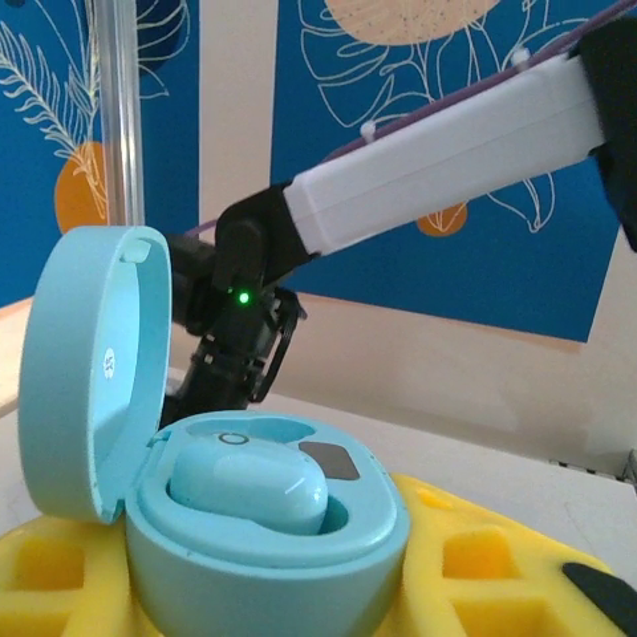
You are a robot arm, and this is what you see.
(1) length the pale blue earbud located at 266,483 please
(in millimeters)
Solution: 21 mm.
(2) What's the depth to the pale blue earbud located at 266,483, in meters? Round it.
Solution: 0.07 m.
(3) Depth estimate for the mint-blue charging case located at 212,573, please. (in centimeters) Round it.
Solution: 6 cm.
